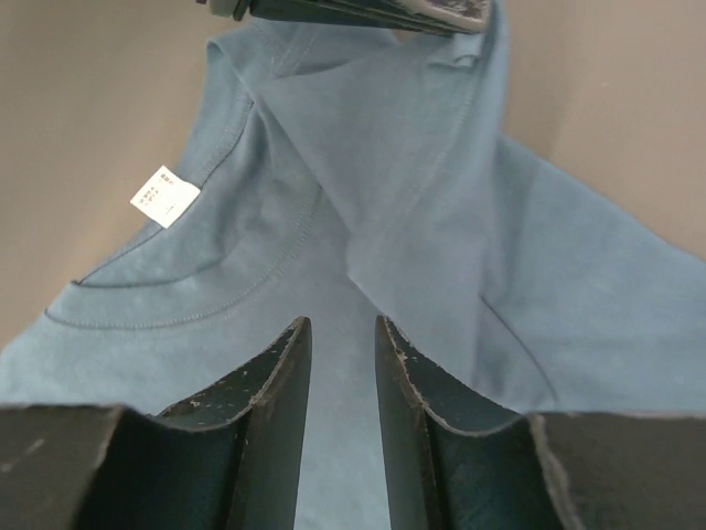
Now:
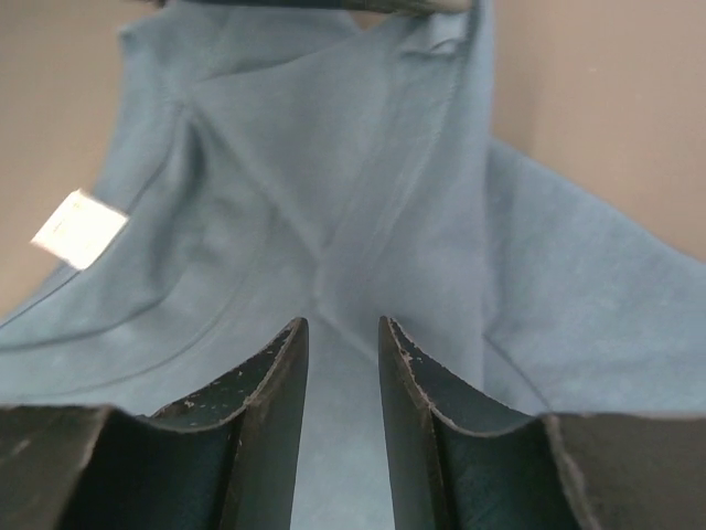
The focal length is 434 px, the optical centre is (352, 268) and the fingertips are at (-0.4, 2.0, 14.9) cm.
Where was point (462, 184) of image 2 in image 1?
[473, 178]
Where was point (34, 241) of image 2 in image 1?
[131, 202]
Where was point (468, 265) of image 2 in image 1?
[473, 246]
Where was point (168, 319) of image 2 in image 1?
[226, 275]
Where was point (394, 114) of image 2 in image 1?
[421, 114]
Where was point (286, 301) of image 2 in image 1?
[322, 267]
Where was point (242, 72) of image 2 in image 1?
[301, 74]
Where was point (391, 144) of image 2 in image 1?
[416, 139]
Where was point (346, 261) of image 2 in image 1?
[375, 235]
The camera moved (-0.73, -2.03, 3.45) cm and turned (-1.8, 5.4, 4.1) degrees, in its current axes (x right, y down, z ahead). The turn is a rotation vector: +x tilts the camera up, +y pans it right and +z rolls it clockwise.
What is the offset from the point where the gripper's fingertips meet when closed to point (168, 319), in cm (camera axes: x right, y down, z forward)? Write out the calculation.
Match in image 1: (226, 275)
Lens distortion: small
Corrected for the turn = (226, 275) rotated by (1.8, -5.4, -4.1) degrees = (181, 272)
Shift in y = 272 − 319 = -47 px
Pixels from centre = 272 − 268 = 4 px
Depth = (focal length × move down − pixels from centre × move ahead) / shift = (434 × (-2.03) − 4 × 3.45) / (-47) = (-881.02 − 13.8) / (-47) = -894.82 / (-47) = 19.0 cm
Right of the camera = (x − centre x) × depth / focal length = (168 − 352) × 19.0 / 434 = -8.1 cm
Down from the camera = (y − centre y) × depth / focal length = (319 − 268) × 19.0 / 434 = 2.2 cm
Offset = (right, down, depth) − fingertips = (-8.1, 2.2, 19.0) − (-0.4, 2.0, 14.9) = (-7.7, 0.2, 4.1) cm
Between the fingers? no
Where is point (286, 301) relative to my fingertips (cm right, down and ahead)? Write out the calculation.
Match in image 1: (322, 267)
Lens distortion: small
Corrected for the turn = (322, 267) rotated by (1.8, -5.4, -4.1) degrees = (280, 257)
Shift in y = 257 − 301 = -44 px
Pixels from centre = 257 − 268 = -11 px
Depth = (focal length × move down − pixels from centre × move ahead) / shift = (434 × (-2.03) − (-11) × 3.45) / (-44) = (-881.02 − (-37.95)) / (-44) = -843.07 / (-44) = 19.2 cm
Right of the camera = (x − centre x) × depth / focal length = (286 − 352) × 19.2 / 434 = -2.9 cm
Down from the camera = (y − centre y) × depth / focal length = (301 − 268) × 19.2 / 434 = 1.5 cm
Offset = (right, down, depth) − fingertips = (-2.9, 1.5, 19.2) − (-0.4, 2.0, 14.9) = (-2.5, -0.5, 4.3) cm
Between the fingers? no
